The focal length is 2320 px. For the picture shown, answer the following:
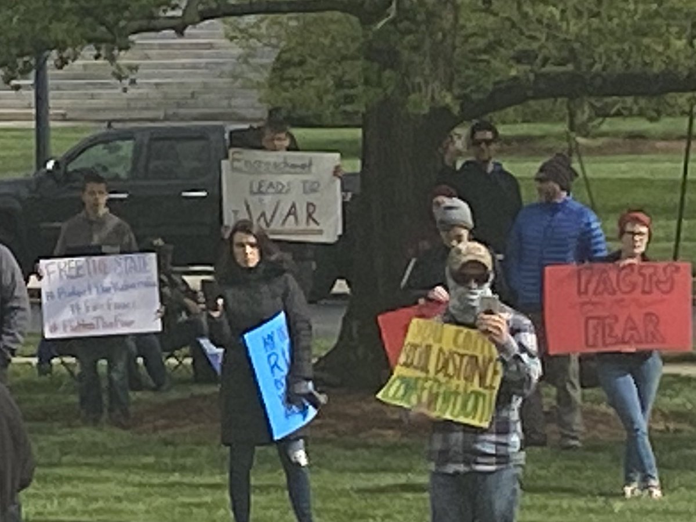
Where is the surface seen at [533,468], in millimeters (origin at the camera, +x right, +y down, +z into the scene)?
(1119, 1255, 14031)

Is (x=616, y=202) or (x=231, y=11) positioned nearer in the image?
(x=231, y=11)

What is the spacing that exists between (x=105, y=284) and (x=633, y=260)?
4.11 m

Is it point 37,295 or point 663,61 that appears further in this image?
point 37,295

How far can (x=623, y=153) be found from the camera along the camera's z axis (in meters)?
42.0

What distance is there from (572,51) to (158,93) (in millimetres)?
28965

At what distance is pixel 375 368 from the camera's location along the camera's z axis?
16.8 m

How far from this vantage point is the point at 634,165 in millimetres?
39468

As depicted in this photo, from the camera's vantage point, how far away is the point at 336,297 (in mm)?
24766

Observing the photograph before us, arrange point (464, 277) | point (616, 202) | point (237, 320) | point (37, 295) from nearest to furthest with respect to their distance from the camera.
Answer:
point (464, 277) → point (237, 320) → point (37, 295) → point (616, 202)

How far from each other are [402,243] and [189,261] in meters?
7.81

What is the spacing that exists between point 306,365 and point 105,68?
1347 inches

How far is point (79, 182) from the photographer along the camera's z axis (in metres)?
24.1

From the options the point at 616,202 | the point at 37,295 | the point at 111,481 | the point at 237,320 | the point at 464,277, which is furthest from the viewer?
the point at 616,202

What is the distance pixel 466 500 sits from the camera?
921 centimetres

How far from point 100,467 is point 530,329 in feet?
18.8

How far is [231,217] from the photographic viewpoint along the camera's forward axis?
16141 mm

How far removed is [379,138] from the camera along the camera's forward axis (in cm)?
1683

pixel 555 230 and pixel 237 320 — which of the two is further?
pixel 555 230

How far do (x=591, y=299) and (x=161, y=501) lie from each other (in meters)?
2.74

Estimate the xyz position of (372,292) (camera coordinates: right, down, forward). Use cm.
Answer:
(18, 23, 1694)

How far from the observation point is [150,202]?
24.5 m

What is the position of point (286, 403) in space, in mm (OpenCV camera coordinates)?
(-295, 683, 11148)
